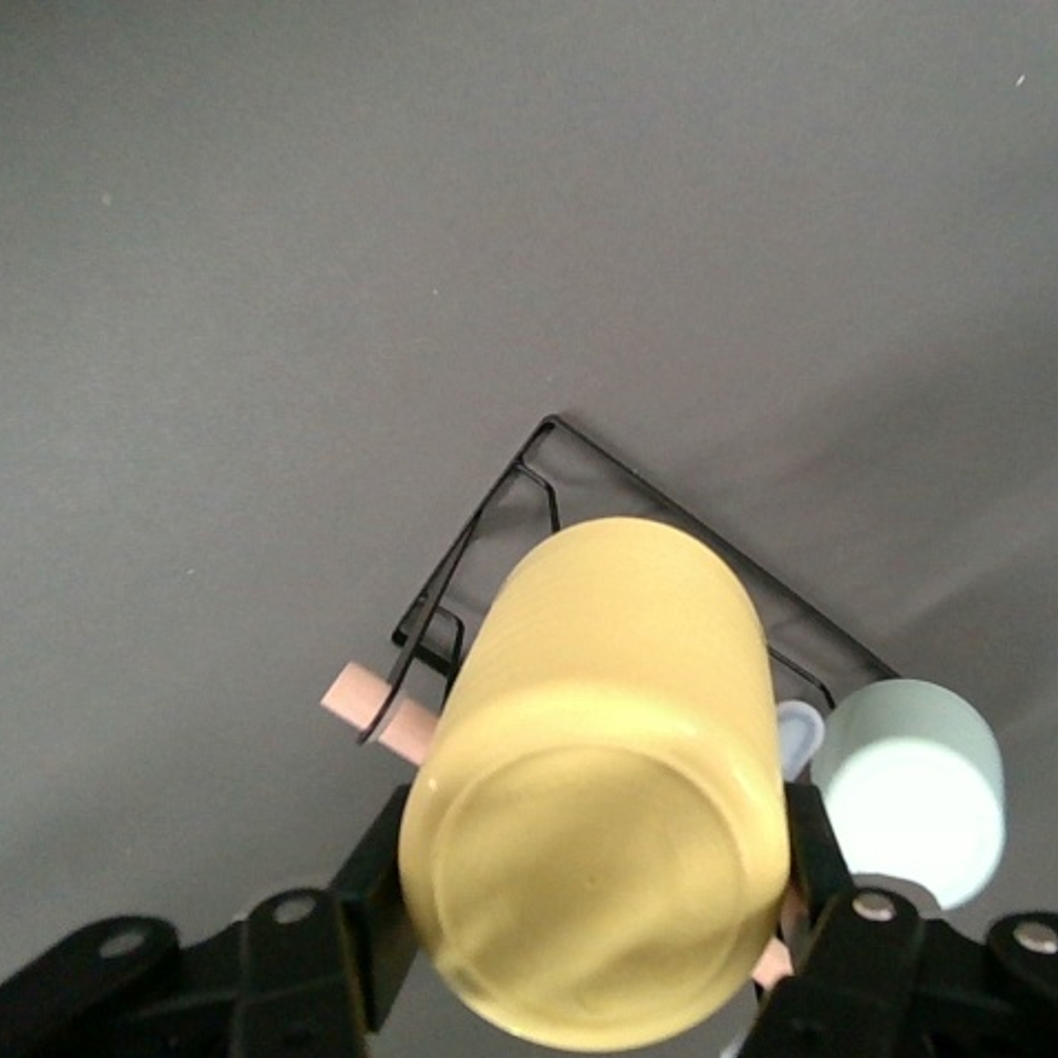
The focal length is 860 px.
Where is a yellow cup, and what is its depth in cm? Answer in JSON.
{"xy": [592, 839], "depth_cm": 12.5}
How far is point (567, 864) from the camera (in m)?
0.126
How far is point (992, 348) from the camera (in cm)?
38.3
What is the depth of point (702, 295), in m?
0.370
